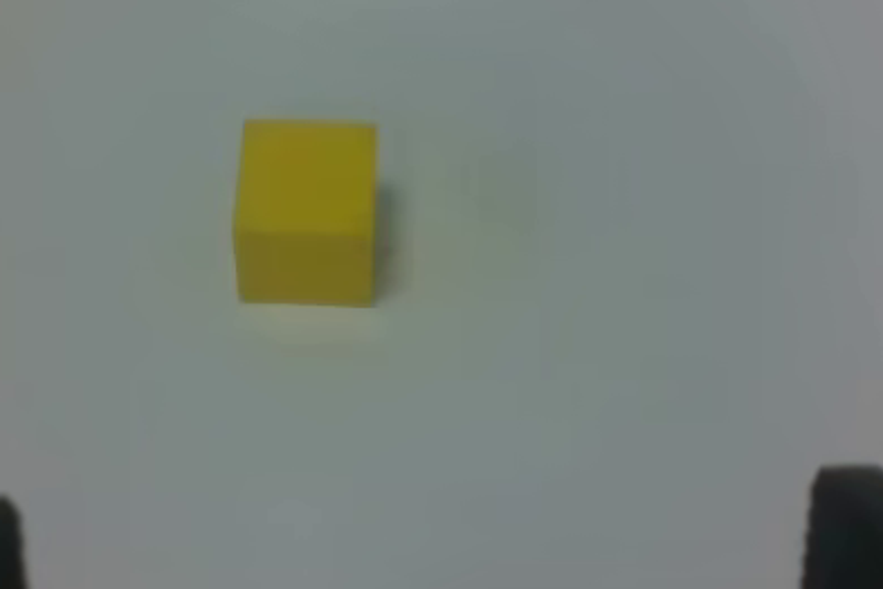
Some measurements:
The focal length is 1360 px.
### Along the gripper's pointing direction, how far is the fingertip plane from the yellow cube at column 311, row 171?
It's 26.5 centimeters.

